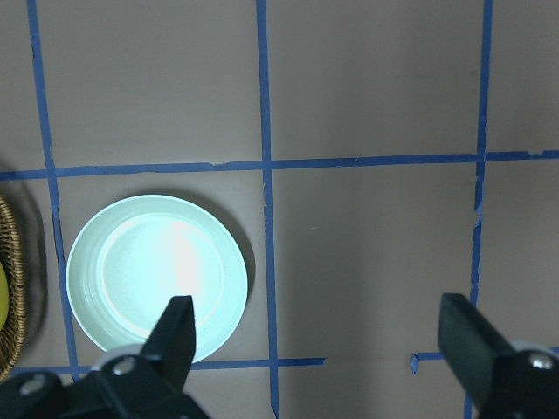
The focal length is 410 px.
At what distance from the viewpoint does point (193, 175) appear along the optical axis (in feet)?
1.48

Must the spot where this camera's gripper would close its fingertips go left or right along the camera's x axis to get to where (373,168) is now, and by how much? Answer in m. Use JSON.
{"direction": "right", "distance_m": 0.085}

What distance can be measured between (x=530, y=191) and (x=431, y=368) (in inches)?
9.43

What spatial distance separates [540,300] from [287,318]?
30.2 centimetres

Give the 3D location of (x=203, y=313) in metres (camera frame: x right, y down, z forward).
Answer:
(-0.096, 0.122, 0.471)

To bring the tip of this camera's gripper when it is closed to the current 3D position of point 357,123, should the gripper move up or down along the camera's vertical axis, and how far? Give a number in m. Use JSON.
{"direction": "up", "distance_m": 0.131}

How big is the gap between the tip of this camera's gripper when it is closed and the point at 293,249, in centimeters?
30.9

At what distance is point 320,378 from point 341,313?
86mm

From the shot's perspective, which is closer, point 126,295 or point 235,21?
point 235,21

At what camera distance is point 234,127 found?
444mm

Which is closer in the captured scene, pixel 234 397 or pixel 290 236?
pixel 290 236

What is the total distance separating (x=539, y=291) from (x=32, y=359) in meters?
0.61

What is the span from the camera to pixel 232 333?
46.0cm

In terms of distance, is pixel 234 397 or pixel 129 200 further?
pixel 234 397

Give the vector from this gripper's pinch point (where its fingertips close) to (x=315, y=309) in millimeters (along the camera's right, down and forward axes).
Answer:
(23, 81, 321)

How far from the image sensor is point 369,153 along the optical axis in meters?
0.45

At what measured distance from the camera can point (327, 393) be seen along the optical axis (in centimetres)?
49.8

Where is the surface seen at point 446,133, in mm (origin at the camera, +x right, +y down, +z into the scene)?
(177, -82, 450)

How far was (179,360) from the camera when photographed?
0.13m

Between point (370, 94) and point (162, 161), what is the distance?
0.782 ft

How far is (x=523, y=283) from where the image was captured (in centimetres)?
48.2

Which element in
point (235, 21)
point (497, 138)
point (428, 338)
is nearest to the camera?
point (235, 21)

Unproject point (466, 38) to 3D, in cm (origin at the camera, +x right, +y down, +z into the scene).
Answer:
(19.2, -18.0, 43.4)

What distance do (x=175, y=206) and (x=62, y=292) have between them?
173mm

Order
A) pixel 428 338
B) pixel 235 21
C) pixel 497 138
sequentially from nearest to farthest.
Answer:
pixel 235 21, pixel 497 138, pixel 428 338

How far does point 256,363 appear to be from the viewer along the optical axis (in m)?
0.49

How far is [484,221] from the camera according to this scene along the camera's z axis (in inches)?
18.42
